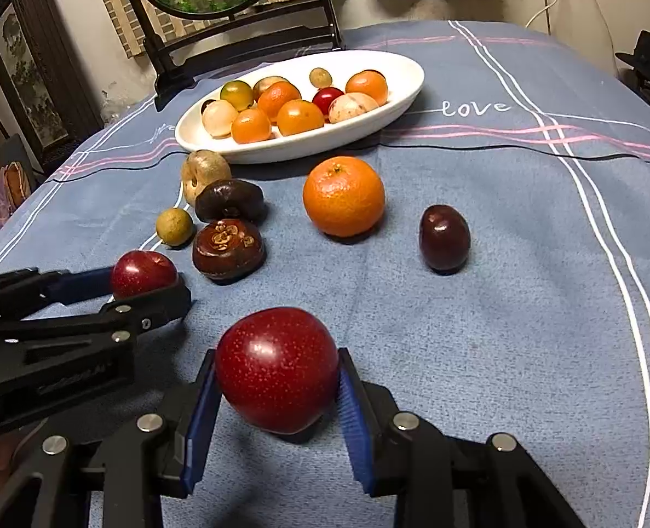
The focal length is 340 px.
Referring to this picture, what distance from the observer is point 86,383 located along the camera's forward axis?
86 mm

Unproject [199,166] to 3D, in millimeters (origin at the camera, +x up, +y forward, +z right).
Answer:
(70, 219, -87)

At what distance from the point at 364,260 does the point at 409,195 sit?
2.27 inches

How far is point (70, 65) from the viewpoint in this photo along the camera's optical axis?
1047mm

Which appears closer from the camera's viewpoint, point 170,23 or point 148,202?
point 148,202

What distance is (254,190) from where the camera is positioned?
0.663 ft

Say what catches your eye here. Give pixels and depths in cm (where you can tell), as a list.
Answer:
- mandarin (343, 196): 17.0 cm
- water chestnut (229, 248)
- white oval plate (404, 79): 30.0 cm
- dark plum (444, 238): 15.0 cm
- red plum (142, 272): 16.0 cm
- blue tablecloth (530, 299): 13.9 cm

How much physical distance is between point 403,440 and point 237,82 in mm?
386

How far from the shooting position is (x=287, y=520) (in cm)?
9.4

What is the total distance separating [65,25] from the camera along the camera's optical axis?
963 mm

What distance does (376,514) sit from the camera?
0.09 meters

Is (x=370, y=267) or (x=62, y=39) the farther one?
(x=62, y=39)

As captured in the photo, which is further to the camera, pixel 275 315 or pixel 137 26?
pixel 137 26

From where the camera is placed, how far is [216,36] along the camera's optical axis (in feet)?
3.48

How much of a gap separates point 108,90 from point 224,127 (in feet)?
5.13

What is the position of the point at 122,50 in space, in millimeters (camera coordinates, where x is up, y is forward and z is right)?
(1006, 1113, -888)

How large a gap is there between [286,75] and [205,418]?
41.9 centimetres

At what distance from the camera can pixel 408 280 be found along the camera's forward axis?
0.16m
